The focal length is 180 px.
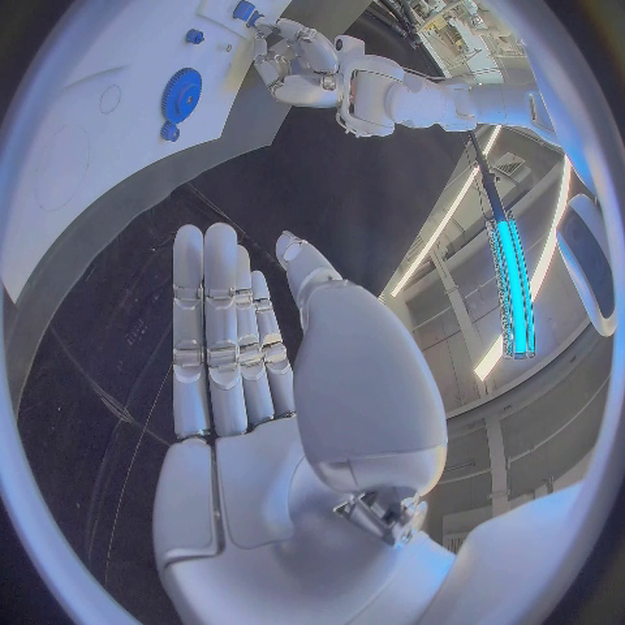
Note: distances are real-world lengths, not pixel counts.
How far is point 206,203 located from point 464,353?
3.125 m

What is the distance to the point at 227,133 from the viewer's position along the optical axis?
27.9cm

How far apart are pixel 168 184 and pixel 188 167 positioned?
0.049m

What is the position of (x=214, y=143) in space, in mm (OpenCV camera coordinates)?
(-186, -271, 264)

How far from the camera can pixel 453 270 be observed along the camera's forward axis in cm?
211.8

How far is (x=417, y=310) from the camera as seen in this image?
9.366ft

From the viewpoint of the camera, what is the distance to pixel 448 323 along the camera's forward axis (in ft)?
7.239

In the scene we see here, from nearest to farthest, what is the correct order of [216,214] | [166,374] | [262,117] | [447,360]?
[262,117] < [166,374] < [216,214] < [447,360]

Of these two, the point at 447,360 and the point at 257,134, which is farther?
the point at 447,360

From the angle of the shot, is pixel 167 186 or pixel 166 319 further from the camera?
pixel 166 319

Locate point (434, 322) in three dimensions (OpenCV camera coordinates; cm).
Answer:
(211.9, 14.4, 247.4)

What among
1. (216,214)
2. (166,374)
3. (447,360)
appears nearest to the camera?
(166,374)

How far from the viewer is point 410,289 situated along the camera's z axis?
117.48 inches

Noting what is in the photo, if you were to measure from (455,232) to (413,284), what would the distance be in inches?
43.51

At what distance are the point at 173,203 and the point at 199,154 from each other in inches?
23.75

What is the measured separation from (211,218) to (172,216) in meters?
0.206

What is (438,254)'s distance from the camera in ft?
7.557

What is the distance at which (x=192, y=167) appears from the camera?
24.5 cm

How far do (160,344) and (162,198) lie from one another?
481 millimetres

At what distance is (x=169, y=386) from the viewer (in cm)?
49.9

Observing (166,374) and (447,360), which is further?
(447,360)

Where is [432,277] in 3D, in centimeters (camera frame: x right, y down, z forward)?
(214.9, -45.6, 252.5)

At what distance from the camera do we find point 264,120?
391 mm
